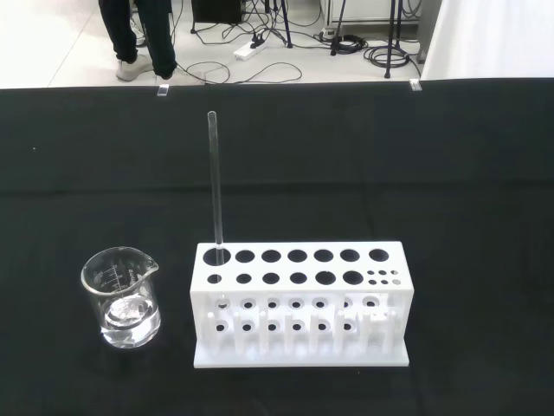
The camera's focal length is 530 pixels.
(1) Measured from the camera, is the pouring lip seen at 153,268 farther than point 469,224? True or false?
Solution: false
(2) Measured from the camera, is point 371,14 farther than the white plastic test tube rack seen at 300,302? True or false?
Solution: true
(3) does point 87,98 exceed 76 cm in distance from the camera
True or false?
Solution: true
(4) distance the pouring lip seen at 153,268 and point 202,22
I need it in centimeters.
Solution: 291.2 cm
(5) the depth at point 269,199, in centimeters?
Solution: 78.6 cm
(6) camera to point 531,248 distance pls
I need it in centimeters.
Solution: 70.8 cm
